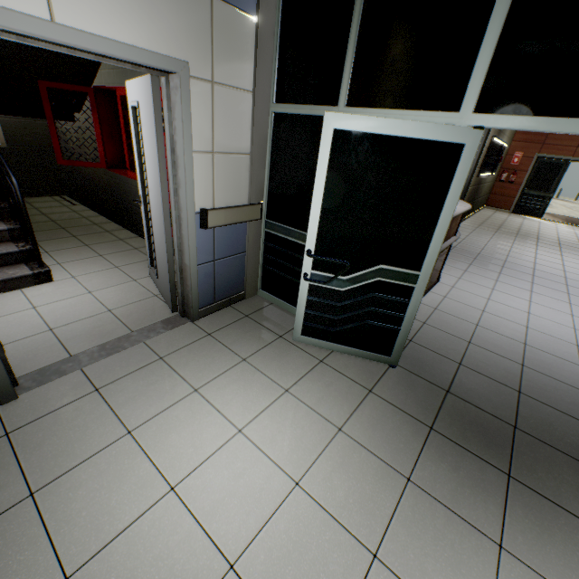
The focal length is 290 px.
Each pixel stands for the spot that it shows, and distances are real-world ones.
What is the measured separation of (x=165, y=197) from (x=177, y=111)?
2.29ft

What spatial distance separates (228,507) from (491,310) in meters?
4.05

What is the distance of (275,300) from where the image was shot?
348 cm

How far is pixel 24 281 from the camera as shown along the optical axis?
3.19 meters

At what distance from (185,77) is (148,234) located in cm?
178

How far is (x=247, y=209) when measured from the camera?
9.71ft

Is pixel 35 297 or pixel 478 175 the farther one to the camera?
pixel 478 175

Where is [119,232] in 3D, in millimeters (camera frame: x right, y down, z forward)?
(-2955, -985, 5043)

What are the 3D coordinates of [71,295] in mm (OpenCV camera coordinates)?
(-2397, 65, 3189)

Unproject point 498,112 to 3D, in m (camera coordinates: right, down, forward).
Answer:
(1.27, -1.07, 1.75)

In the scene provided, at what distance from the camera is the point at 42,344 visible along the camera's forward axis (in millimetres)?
2488

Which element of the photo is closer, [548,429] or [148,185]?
[548,429]

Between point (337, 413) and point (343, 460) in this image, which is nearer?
point (343, 460)

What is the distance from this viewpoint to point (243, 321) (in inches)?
123

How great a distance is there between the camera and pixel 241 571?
1.35m

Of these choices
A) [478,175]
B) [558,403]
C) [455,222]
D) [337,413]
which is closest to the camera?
[337,413]

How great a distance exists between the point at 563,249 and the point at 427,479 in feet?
28.9

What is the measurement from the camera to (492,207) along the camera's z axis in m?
12.4

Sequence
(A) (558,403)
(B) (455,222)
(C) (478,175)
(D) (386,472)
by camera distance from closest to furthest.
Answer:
(D) (386,472), (A) (558,403), (B) (455,222), (C) (478,175)

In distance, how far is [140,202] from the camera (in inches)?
124

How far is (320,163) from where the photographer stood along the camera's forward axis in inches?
84.0

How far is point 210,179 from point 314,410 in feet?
6.95

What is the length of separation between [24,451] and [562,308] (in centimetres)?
625
